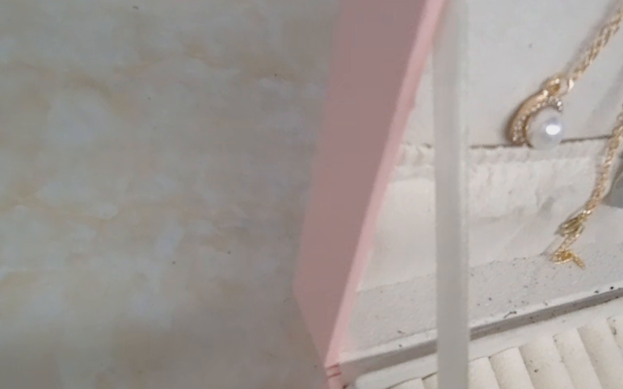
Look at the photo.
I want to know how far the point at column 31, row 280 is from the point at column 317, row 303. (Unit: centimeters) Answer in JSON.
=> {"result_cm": 12.2}
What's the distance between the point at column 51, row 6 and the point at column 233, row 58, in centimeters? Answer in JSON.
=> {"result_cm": 6.7}
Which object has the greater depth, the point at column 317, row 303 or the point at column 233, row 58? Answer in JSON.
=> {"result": "point at column 233, row 58"}
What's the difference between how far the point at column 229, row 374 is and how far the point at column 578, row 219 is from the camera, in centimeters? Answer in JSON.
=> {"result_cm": 4.0}
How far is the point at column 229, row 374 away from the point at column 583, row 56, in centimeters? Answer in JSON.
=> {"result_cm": 15.3}
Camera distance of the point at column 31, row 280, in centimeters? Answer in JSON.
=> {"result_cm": 20.5}
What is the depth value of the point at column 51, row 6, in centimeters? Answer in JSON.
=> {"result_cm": 26.2}
